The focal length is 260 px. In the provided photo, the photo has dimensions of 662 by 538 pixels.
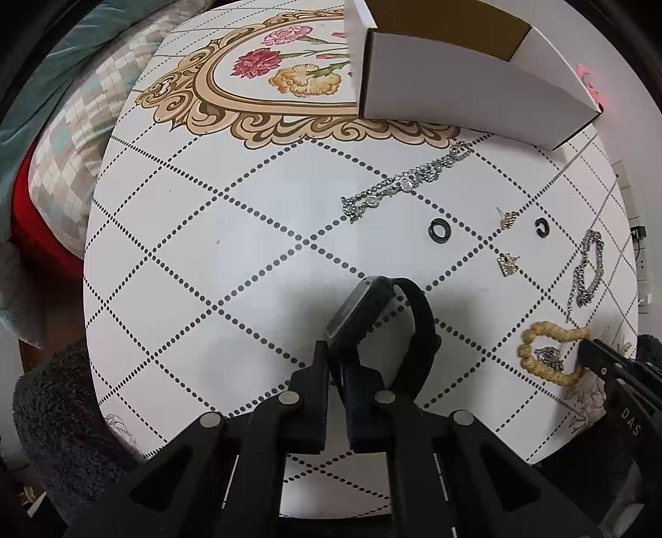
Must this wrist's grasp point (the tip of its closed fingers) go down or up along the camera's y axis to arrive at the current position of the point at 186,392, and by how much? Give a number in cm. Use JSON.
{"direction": "down", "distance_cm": 3.5}

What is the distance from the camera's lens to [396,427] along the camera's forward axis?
0.063 metres

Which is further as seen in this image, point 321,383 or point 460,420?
point 321,383

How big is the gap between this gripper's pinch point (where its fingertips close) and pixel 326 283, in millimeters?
34

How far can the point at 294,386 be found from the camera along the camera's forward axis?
0.275 ft

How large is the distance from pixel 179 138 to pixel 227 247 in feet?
0.341

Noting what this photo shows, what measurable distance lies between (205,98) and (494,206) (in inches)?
8.97

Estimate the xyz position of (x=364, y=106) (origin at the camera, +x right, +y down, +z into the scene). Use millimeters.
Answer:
(19, -107, 128)

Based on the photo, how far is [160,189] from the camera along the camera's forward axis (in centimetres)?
13.9

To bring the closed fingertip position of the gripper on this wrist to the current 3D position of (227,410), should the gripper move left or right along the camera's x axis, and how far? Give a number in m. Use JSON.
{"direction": "left", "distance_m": 0.063}

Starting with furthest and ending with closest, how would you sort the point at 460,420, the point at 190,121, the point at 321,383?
1. the point at 190,121
2. the point at 321,383
3. the point at 460,420

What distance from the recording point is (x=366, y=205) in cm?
13.5

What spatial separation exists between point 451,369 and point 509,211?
0.356 feet

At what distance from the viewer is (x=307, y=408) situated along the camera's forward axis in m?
0.073

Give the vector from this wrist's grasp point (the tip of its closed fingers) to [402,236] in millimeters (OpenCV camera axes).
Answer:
(38, -59, 3)

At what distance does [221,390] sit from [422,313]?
12.1 cm

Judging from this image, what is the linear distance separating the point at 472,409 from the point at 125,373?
0.781ft

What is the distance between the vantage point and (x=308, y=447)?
62 mm

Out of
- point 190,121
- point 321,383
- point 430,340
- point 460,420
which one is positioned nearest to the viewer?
point 460,420

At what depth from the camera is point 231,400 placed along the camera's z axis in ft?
0.421

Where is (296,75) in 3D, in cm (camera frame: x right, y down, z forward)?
(-2.9, -15.6, 14.4)

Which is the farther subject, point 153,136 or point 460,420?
point 153,136

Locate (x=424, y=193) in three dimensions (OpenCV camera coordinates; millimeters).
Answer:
(53, -51, 136)

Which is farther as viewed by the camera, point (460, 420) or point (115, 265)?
point (115, 265)

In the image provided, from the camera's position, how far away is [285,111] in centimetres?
14.1

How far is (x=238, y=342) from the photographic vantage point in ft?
0.429

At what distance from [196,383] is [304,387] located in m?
0.090
